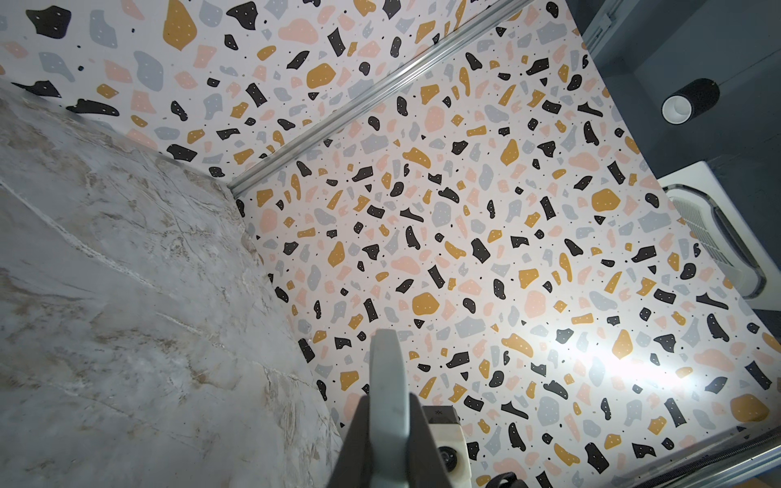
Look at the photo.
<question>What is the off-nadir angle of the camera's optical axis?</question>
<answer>87°.</answer>
